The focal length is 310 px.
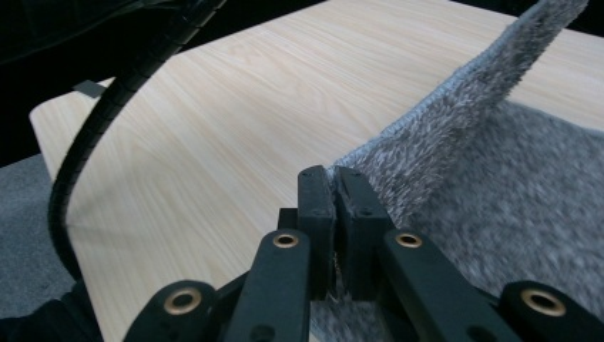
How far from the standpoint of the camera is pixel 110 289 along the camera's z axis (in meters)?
0.196

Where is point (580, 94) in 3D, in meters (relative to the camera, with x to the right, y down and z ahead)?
(0.281, -0.077, 0.310)

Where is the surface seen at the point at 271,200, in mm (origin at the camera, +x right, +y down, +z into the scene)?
(-23, 23, 237)

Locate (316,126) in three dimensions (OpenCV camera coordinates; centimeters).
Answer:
(1.5, -4.3, 29.8)

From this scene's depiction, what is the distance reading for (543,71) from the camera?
343 mm

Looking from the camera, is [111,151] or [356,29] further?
[356,29]

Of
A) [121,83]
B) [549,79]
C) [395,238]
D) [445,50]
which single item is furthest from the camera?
[445,50]

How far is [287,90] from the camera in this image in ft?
1.131

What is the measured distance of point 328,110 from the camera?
1.030 feet

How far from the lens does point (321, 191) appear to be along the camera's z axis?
9.4 cm

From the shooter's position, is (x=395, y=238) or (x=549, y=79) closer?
(x=395, y=238)

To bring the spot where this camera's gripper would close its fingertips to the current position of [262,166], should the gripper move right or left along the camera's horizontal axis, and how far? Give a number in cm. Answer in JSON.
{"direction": "left", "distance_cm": 4.2}

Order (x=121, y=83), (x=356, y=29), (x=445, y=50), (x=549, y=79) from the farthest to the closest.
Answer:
(x=356, y=29)
(x=445, y=50)
(x=549, y=79)
(x=121, y=83)

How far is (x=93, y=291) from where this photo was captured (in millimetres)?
196

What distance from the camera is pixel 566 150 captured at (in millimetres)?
250

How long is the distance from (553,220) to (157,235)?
0.277 meters

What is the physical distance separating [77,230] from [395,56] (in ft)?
1.229

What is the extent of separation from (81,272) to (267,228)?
132mm

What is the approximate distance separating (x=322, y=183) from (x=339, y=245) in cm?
2.2

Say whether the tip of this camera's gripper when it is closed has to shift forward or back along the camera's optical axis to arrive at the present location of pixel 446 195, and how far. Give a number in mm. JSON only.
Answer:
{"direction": "forward", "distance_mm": 112}

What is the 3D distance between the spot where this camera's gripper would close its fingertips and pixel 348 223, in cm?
3.1

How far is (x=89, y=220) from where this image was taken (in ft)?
0.773

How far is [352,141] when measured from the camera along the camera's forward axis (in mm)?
279

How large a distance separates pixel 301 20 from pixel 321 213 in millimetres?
472

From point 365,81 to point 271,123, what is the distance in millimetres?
122

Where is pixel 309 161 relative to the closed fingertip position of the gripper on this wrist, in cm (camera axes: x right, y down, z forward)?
(-0.2, -1.4, 15.2)

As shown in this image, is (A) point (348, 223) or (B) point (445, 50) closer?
(A) point (348, 223)
